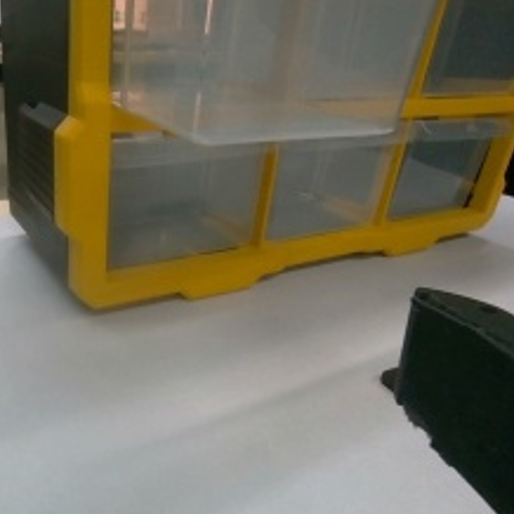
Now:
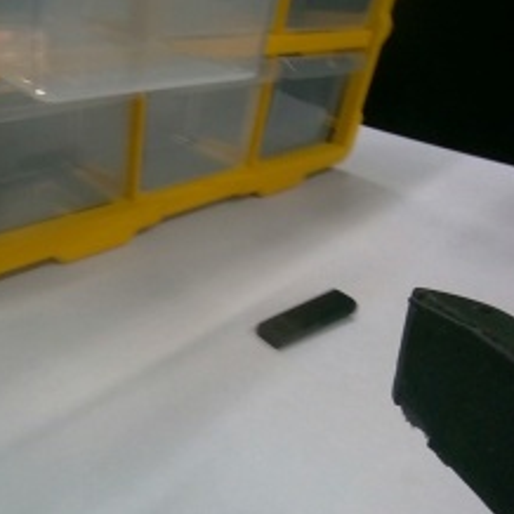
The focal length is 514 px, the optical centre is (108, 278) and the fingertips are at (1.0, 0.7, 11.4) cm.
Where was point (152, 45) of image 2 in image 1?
[291, 104]
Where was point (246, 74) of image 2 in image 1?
[383, 130]
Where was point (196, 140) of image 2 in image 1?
[323, 198]
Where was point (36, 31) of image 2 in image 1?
[200, 87]
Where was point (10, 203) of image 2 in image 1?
[144, 242]
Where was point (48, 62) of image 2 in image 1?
[203, 114]
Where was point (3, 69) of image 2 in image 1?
[162, 119]
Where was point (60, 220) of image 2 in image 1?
[189, 259]
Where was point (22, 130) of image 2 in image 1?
[156, 181]
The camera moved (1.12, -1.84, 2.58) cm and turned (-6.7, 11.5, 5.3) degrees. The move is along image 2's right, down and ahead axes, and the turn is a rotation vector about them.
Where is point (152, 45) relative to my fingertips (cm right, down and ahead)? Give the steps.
Match in image 1: (291, 104)
Lens distortion: small, but the point shifts too little to triangulate reliably
Estimated depth ≈ 18.6 cm
Right of the camera = (x − centre x) × depth ÷ focal length = (152 − 108) × 18.6 ÷ 514 = 1.6 cm
Down from the camera = (y − centre y) × depth ÷ focal length = (45 − 278) × 18.6 ÷ 514 = -8.4 cm
Offset = (right, down, depth) − fingertips = (1.6, -8.4, 18.6) − (1.0, 0.7, 11.4) = (0.6, -9.1, 7.2) cm
Would closing now pinch that exact spot? no
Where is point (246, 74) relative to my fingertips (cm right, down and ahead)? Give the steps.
Match in image 1: (383, 130)
Lens distortion: small
Without the rotation = (383, 130) rotated by (6.7, -11.5, -5.3) degrees = (254, 57)
Parallax in y = 57 − 74 = -17 px
Pixels from centre = 57 − 278 = -221 px
Depth = (focal length × move down − pixels from centre × move ahead) ÷ parallax = (514 × (-1.84) − (-221) × 2.58) ÷ (-17) = (-945.76 − (-570.18)) ÷ (-17) = -375.58 ÷ (-17) = 22.1 cm
Right of the camera = (x − centre x) × depth ÷ focal length = (246 − 108) × 22.1 ÷ 514 = 5.9 cm
Down from the camera = (y − centre y) × depth ÷ focal length = (74 − 278) × 22.1 ÷ 514 = -8.8 cm
Offset = (right, down, depth) − fingertips = (5.9, -8.8, 22.1) − (1.0, 0.7, 11.4) = (4.9, -9.5, 10.7) cm
Would closing now pinch that exact spot? no
